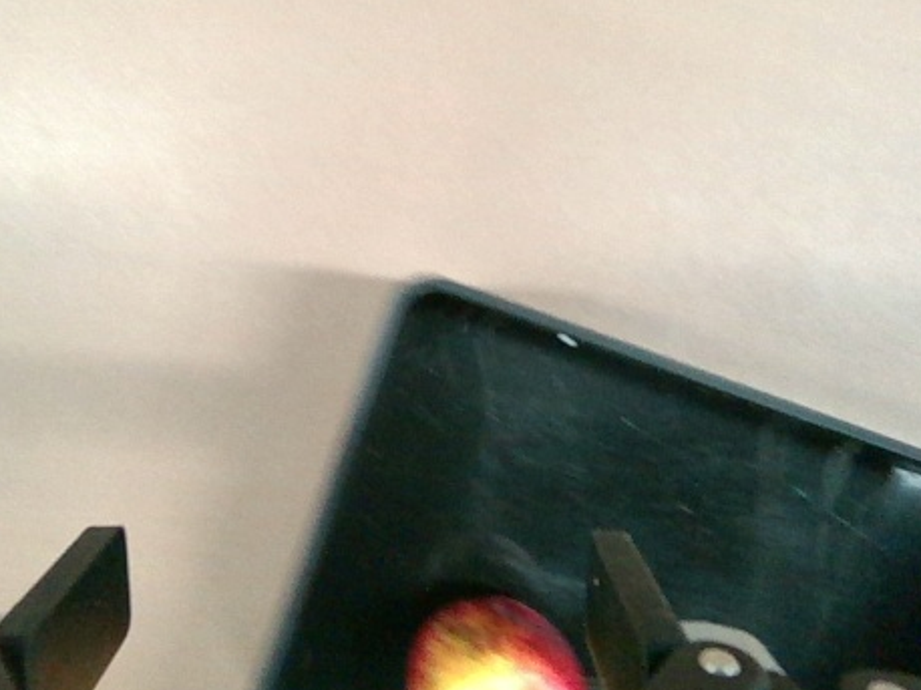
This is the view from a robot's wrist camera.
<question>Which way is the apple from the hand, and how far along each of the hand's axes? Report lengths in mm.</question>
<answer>44 millimetres right / 103 millimetres down / 122 millimetres forward</answer>
